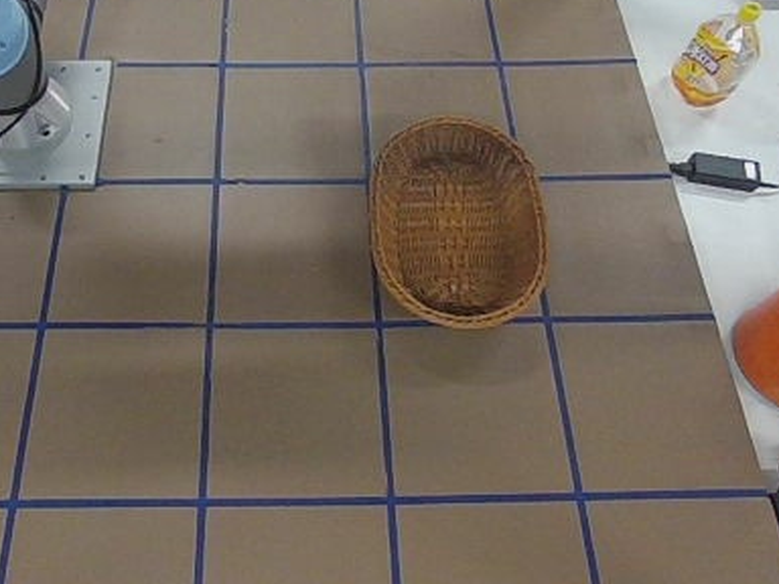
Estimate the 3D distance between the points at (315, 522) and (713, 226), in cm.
81.2
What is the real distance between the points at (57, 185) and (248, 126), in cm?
32.0
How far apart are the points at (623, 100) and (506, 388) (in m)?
0.563
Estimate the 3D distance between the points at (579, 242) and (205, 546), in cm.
68.5
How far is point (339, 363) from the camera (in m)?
1.036
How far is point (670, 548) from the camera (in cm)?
91.2
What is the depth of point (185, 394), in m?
1.014
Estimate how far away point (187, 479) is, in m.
0.960
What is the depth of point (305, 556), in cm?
91.3
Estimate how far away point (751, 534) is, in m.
0.919
